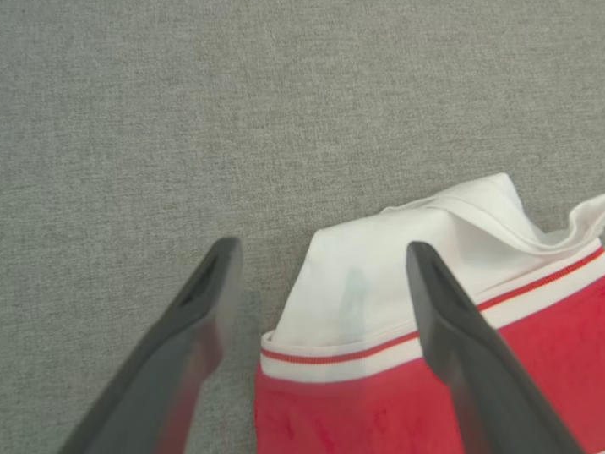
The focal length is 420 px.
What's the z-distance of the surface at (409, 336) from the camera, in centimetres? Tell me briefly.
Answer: The distance between the lens and the surface at (409, 336) is 16.9 cm.
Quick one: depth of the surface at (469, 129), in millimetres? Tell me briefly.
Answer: The z-distance from the camera to the surface at (469, 129) is 206 mm.
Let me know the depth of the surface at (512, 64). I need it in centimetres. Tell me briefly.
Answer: Relative to the camera, the surface at (512, 64) sits at a depth of 21.9 cm.
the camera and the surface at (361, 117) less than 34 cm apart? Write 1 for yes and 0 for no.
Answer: 1
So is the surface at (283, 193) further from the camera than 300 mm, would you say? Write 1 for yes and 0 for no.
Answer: 0
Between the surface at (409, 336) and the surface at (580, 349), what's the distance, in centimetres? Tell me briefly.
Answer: The straight-line distance between the surface at (409, 336) and the surface at (580, 349) is 8.5 cm.
